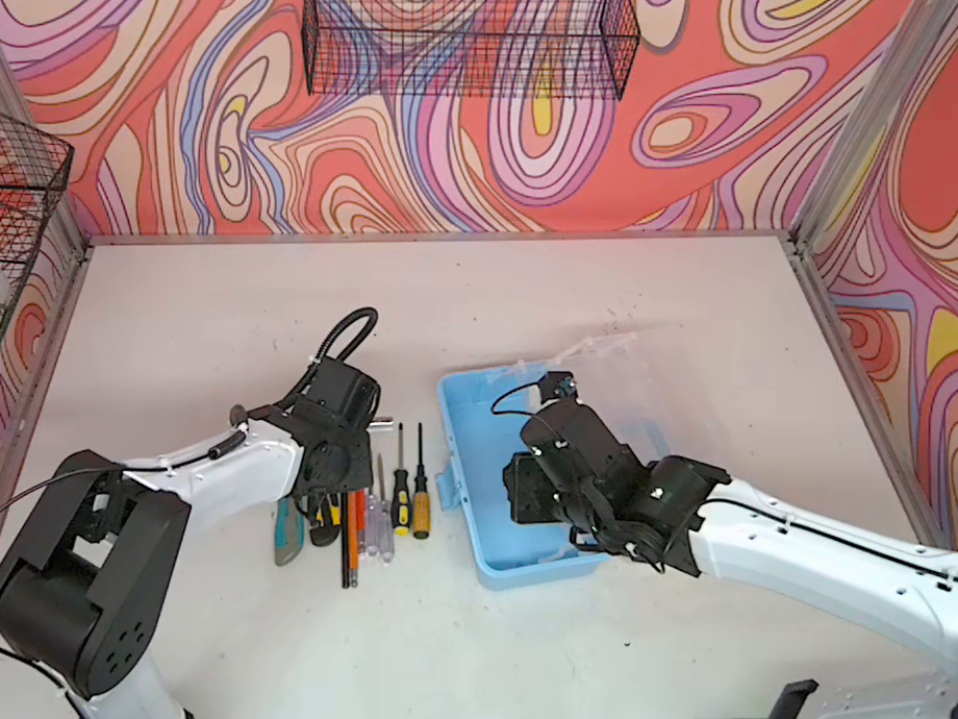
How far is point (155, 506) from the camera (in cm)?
48.0
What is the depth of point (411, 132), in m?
1.14
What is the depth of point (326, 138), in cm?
114.0
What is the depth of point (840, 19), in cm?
100.6
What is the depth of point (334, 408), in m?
0.75
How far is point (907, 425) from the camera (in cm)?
103.0
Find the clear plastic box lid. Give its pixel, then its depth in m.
(629, 380), 0.958 m
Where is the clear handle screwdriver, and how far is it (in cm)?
(380, 515), 92.5 cm
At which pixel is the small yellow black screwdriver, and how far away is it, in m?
(401, 477), 0.957 m
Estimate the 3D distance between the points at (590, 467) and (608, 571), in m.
0.33
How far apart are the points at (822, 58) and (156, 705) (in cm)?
111.2
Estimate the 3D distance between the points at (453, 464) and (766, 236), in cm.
72.9
